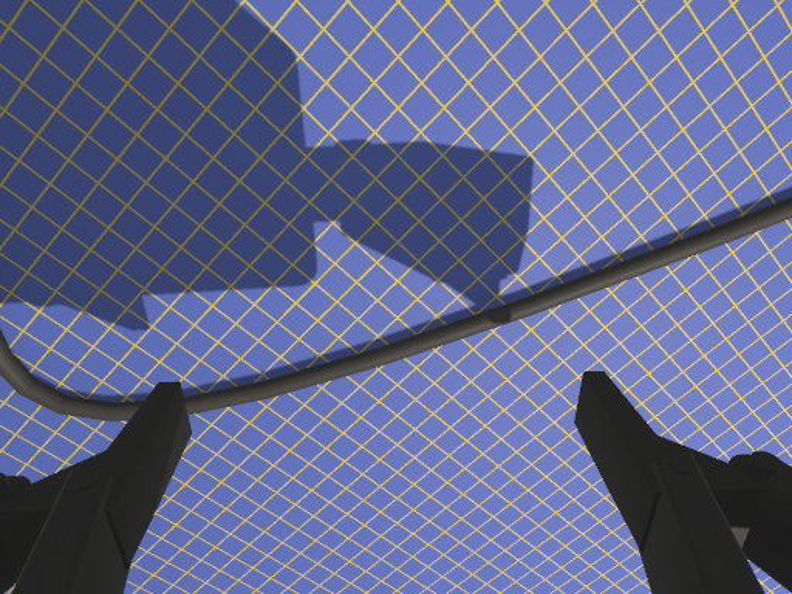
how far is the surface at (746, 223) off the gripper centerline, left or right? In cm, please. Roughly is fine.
My estimate is 10 centimeters right.

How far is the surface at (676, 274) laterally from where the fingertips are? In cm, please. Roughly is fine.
9 centimeters right.

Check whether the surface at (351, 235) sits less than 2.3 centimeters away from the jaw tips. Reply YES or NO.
NO.

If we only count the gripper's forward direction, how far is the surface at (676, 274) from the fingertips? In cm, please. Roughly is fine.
Approx. 4 centimeters.

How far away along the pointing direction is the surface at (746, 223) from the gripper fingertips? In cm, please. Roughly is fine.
Still 3 centimeters.

